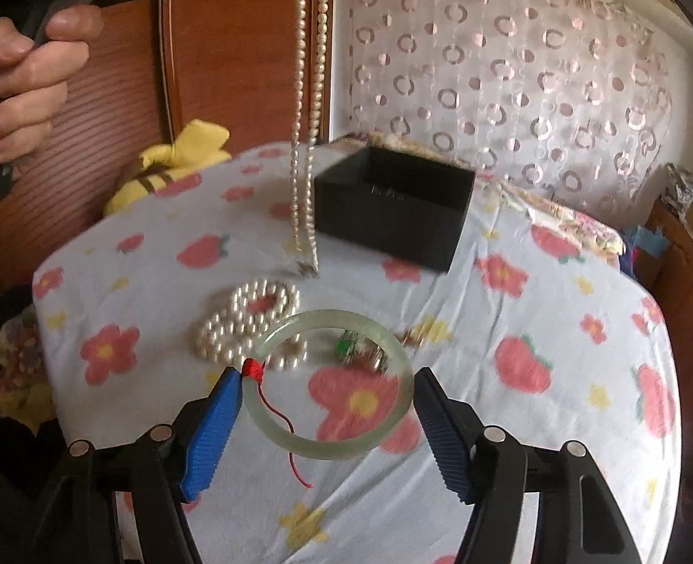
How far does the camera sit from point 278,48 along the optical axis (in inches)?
35.01

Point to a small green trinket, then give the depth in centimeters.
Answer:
(346, 349), 18.1 centimeters

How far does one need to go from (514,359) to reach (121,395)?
264 mm

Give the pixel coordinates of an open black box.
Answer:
(393, 206)

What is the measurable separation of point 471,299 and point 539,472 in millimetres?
183

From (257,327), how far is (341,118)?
7.754 ft

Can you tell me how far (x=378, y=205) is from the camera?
0.23 meters

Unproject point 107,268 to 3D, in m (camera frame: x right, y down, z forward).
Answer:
(-0.235, -0.017, 0.231)

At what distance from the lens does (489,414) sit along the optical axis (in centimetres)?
15.5

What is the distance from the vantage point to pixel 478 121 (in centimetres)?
166.1

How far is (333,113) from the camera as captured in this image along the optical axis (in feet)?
7.06

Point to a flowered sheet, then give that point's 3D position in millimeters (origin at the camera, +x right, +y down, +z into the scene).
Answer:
[550,407], at (138, 81, 156)

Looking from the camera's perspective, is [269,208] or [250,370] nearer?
[250,370]

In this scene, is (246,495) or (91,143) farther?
(91,143)

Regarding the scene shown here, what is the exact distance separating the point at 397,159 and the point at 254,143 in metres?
0.91

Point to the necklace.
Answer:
(315, 115)

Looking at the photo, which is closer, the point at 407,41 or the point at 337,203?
the point at 337,203

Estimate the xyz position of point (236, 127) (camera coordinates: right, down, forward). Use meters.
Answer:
(-0.379, -0.555, 0.928)

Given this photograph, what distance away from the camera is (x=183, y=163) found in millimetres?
628

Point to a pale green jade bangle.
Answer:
[329, 449]

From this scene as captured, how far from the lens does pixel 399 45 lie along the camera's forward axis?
1587 mm

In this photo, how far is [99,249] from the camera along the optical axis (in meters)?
0.25
